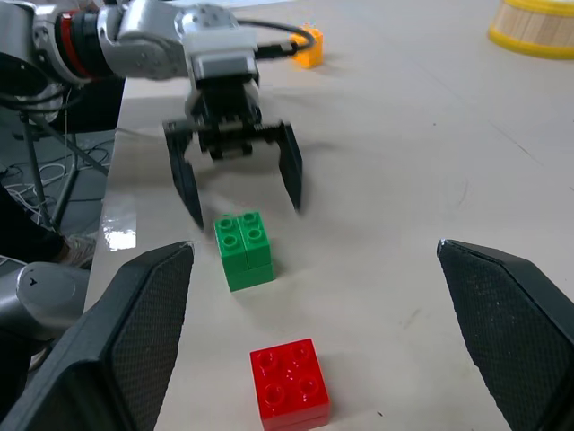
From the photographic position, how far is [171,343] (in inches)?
3.23

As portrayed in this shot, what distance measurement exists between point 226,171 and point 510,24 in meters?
0.47

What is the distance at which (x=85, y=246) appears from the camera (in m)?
1.22

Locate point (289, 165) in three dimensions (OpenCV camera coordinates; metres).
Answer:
(0.005, -0.037, 0.277)

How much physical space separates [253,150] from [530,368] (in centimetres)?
29.5

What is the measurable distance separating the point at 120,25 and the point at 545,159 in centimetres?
37.9

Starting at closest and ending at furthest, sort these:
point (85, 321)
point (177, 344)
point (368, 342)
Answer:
point (85, 321) → point (177, 344) → point (368, 342)

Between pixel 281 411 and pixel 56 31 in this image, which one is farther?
pixel 56 31

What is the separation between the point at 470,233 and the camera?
9.94 inches

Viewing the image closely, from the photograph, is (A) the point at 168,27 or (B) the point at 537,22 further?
(B) the point at 537,22

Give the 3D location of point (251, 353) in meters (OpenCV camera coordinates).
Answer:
(-0.015, 0.065, 0.164)

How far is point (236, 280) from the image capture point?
0.731ft

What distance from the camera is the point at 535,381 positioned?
0.06 m

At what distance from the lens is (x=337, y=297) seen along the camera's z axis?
0.22m

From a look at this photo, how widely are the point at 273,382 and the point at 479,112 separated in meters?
0.36

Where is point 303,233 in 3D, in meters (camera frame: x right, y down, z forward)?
(0.015, 0.015, 0.261)

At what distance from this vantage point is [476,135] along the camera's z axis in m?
0.35

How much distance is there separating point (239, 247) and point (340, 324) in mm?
74

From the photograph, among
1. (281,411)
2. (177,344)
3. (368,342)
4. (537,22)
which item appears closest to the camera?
(177,344)

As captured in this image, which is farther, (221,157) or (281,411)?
(221,157)

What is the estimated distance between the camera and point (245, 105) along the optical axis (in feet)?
0.89

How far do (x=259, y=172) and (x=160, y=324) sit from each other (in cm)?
24.5

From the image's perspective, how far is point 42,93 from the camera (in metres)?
0.34
